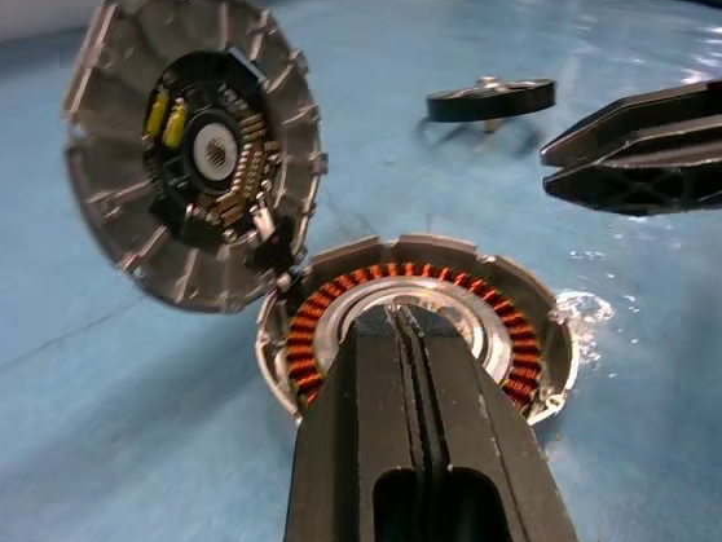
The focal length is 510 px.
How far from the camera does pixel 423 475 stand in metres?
0.061

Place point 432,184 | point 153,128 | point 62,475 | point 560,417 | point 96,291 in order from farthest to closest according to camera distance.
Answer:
point 432,184 → point 96,291 → point 560,417 → point 62,475 → point 153,128

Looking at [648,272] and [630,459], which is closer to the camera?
[630,459]

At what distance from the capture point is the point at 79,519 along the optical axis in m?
0.139

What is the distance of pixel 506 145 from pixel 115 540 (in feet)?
0.997

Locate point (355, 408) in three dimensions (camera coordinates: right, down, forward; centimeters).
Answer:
(-0.1, 1.8, 6.7)

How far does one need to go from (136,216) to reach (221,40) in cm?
5.8

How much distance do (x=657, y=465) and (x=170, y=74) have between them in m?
0.183

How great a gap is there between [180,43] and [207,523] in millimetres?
131

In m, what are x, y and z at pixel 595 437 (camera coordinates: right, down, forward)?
(0.076, 0.054, 0.165)

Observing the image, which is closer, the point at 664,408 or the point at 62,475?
the point at 62,475

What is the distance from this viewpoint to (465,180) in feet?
0.991

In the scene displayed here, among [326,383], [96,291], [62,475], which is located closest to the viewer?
[326,383]

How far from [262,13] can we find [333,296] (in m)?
0.094

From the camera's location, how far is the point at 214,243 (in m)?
0.148

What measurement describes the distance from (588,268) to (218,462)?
0.181 metres

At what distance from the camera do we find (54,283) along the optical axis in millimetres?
214

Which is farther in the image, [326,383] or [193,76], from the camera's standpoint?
[193,76]

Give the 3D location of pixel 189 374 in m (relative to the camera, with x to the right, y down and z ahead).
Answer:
(-0.061, 0.037, 0.180)

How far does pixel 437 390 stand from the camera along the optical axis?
0.232 feet

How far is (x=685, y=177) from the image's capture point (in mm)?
149

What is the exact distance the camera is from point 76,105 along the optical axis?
0.359 feet

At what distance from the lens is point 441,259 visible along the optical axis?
19.8 centimetres
